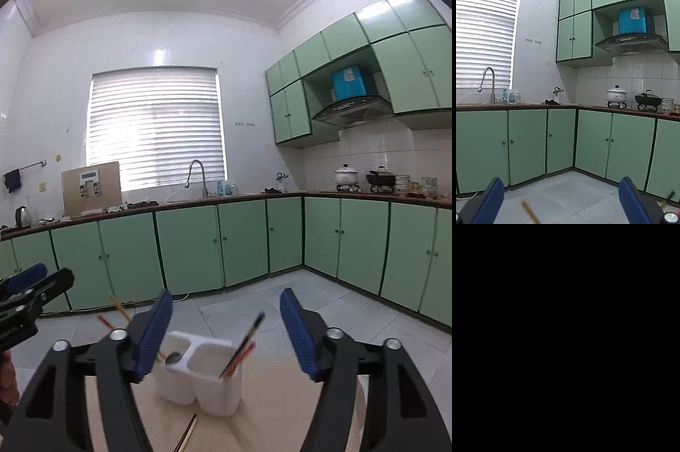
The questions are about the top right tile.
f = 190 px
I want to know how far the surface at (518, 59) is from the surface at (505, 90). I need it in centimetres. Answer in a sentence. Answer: The direct distance between the surface at (518, 59) and the surface at (505, 90) works out to 41.7 centimetres.
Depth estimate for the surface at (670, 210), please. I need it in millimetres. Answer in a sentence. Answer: The range from the camera to the surface at (670, 210) is 1278 millimetres.
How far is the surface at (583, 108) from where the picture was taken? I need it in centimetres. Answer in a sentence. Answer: Relative to the camera, the surface at (583, 108) sits at a depth of 213.4 centimetres.
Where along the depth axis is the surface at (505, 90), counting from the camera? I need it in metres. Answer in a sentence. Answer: The depth of the surface at (505, 90) is 2.112 metres.
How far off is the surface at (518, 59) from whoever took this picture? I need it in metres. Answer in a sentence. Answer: Looking through the camera, the surface at (518, 59) is about 2.212 metres away.
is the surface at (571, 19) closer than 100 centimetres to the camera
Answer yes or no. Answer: No.
